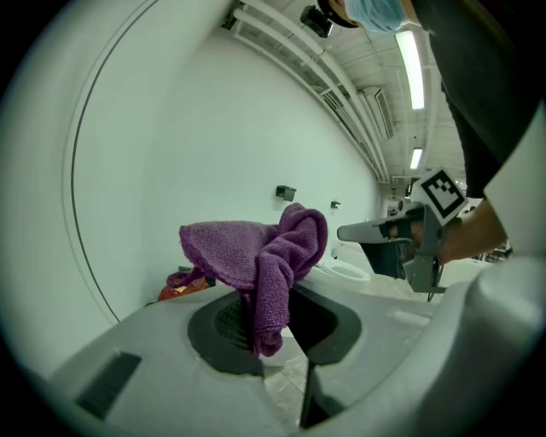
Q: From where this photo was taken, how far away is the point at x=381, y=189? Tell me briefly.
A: Somewhere near 4.39 m.
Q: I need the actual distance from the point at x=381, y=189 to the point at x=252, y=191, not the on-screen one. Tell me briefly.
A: It comes to 5.81 m.
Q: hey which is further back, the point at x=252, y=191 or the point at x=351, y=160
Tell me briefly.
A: The point at x=351, y=160 is further away.
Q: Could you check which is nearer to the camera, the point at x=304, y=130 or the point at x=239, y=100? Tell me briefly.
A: It looks like the point at x=239, y=100 is nearer.
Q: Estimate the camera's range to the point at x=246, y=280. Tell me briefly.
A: Maybe 0.08 m.
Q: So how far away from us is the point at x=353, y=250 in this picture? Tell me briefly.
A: I'd estimate 1.79 m.
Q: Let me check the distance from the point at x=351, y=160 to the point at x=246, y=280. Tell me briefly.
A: 2.93 m or so.
